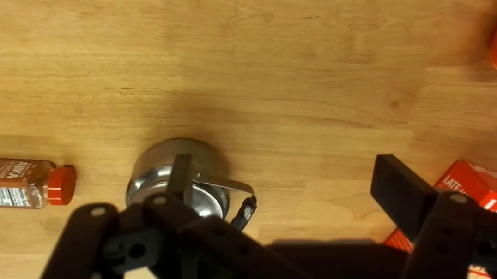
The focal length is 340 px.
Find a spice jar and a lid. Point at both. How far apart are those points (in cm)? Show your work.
Spice jar: pixel (4, 182), depth: about 36.2 cm
Lid: pixel (62, 176), depth: about 37.8 cm
Difference in the image plane: about 5.4 cm
Depth difference = 37.8 - 36.2 = 1.6 cm
Straight-line distance = sqrt(difference in the image plane^2 + depth difference^2) = sqrt(5.4^2 + 1.6^2) = 5.6 cm
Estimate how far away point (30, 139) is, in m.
0.383
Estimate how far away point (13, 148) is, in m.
0.389
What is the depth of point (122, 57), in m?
0.336
